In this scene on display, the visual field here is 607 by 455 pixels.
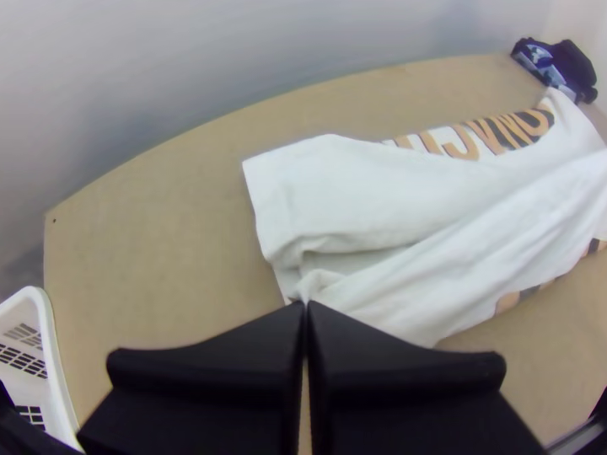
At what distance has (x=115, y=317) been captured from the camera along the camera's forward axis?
0.242 metres

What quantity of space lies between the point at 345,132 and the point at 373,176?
0.104 m

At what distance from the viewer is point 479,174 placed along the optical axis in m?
0.275

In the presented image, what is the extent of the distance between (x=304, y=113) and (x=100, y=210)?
0.970ft

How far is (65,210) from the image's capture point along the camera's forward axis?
314mm

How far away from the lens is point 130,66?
1.116ft

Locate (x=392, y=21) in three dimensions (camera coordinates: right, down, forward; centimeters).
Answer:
(18.2, -42.5, 46.7)

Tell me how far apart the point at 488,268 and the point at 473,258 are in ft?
0.057

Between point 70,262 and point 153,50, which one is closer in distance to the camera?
point 70,262

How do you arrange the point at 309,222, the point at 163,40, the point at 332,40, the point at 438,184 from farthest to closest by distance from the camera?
the point at 332,40 → the point at 163,40 → the point at 438,184 → the point at 309,222

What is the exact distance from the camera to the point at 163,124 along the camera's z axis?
0.454 metres

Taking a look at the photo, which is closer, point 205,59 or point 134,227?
point 134,227

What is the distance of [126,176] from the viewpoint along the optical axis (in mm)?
331

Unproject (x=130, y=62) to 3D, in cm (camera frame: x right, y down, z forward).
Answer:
(-26.6, -25.5, 33.6)

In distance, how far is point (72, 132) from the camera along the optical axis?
14.25 inches

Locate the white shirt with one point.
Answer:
[443, 228]

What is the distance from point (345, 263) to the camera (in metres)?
0.241

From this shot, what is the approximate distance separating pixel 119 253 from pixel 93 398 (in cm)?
16.4
